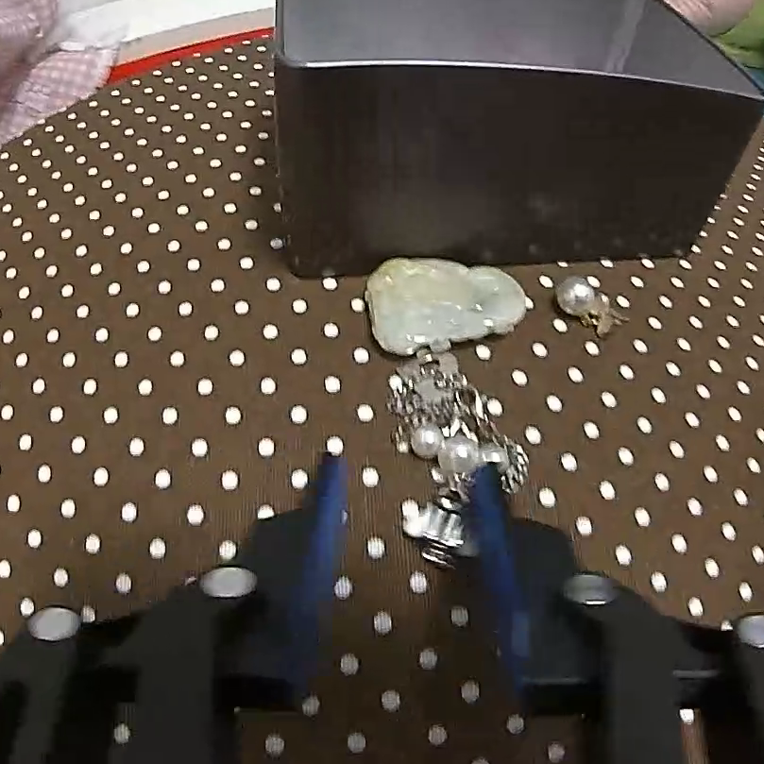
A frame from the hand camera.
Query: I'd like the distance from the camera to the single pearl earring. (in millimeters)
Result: Approx. 162 millimeters
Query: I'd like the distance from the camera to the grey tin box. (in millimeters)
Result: Approx. 144 millimeters
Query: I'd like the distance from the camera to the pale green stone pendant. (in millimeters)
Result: Approx. 152 millimeters
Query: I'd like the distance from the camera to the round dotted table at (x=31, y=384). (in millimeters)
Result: Approx. 134 millimeters
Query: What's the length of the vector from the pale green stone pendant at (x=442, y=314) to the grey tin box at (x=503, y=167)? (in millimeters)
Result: Approx. 42 millimeters
